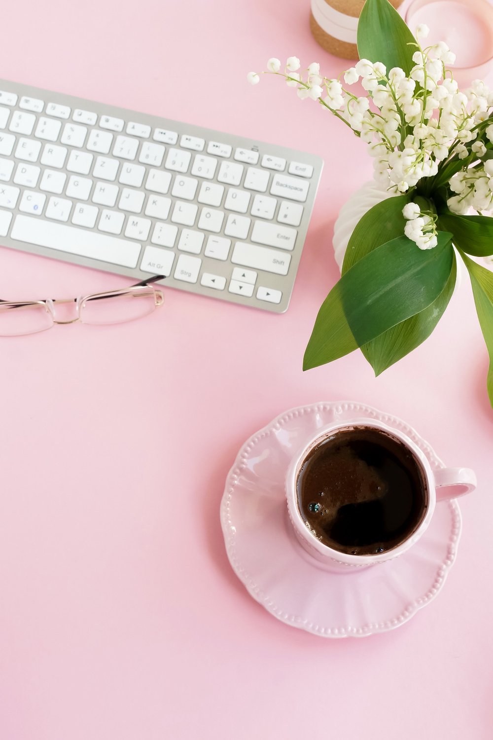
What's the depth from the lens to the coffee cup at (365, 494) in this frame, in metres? approximately 0.505 metres
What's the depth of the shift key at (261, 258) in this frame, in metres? approximately 0.579 metres
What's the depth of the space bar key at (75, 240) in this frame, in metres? approximately 0.580 metres
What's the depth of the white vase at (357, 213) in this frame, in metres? approximately 0.530 metres
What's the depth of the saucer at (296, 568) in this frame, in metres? approximately 0.534 metres
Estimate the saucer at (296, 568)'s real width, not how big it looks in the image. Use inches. approximately 5.9 inches
